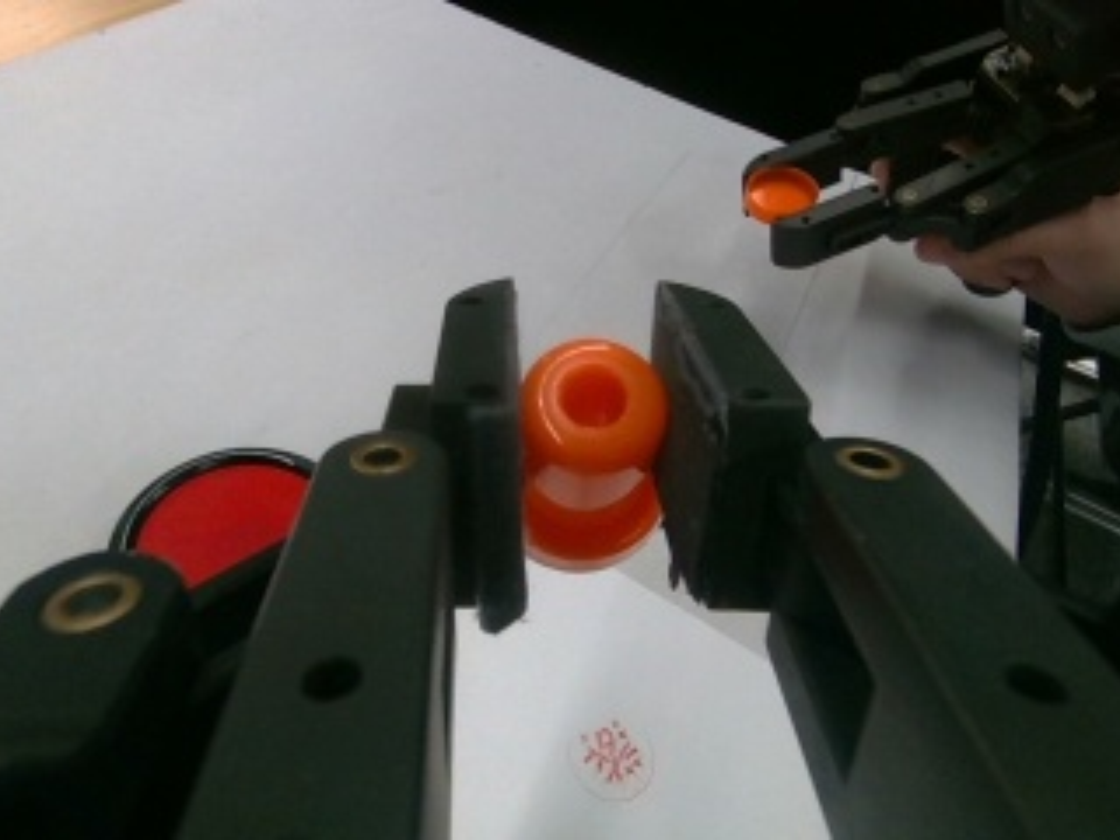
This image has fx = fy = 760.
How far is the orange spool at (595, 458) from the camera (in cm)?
10.4
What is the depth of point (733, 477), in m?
0.080
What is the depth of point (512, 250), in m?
0.342
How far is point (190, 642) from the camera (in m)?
0.060
